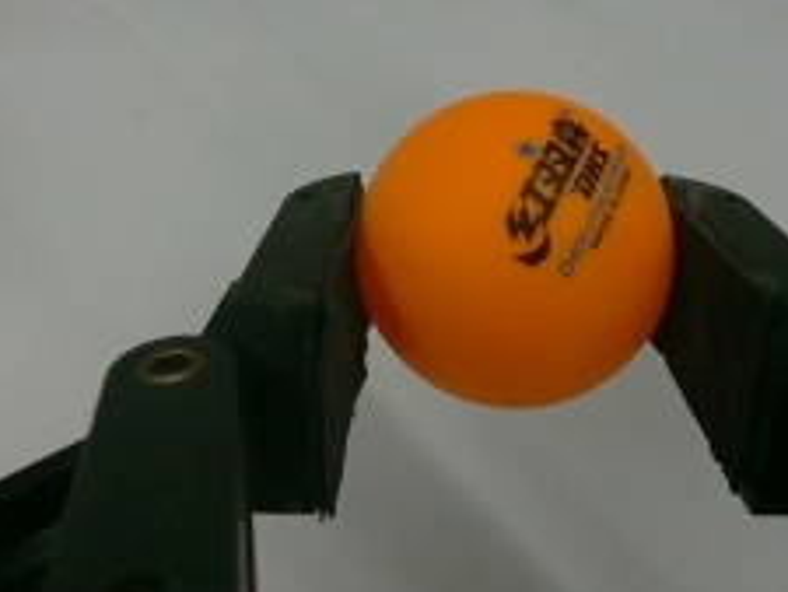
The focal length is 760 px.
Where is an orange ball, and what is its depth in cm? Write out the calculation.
Position in the image: (513, 236)
Endpoints: (404, 138), (624, 358)
Span in the image = √((624 − 404)² + (358 − 138)²) = 311 px
Real span ≈ 3.5 cm
Distance from the camera = focal length × real span ÷ span in the image = 760 × 3.5 ÷ 311 = 8.6 cm
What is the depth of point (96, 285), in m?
0.177
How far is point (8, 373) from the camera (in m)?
0.166
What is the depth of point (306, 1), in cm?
22.4
